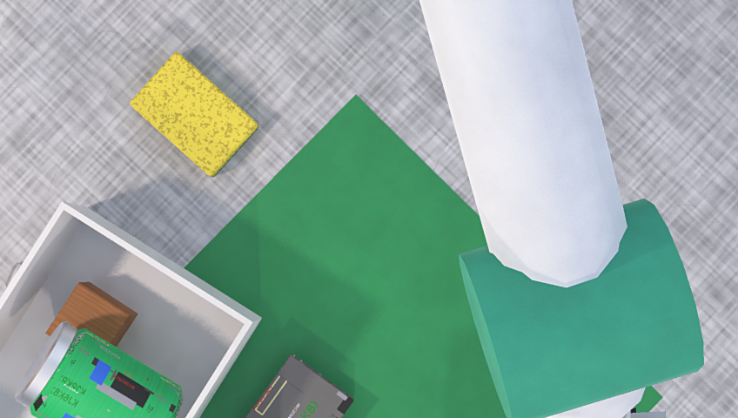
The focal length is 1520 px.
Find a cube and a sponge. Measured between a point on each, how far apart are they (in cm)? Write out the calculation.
Cube: pixel (95, 313), depth: about 140.2 cm
Sponge: pixel (194, 114), depth: about 144.2 cm
Offset in the image plane: about 20.6 cm
Depth offset = 144.2 - 140.2 = 4.0 cm
Total distance = sqrt(offset in the image plane^2 + depth offset^2) = sqrt(20.6^2 + 4.0^2) = 21.0 cm
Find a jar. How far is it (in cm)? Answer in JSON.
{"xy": [94, 380], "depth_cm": 131.8}
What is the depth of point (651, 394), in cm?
145.8
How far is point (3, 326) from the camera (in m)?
1.399
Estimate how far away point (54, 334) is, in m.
1.355
